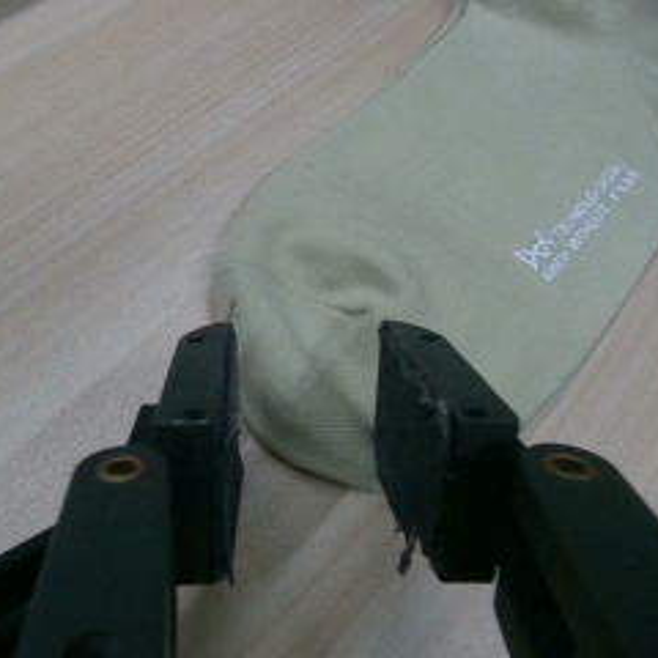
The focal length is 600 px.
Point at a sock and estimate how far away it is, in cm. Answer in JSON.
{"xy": [467, 217], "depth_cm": 14.5}
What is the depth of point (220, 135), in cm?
14.9
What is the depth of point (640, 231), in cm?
15.2
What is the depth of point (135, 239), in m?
0.13
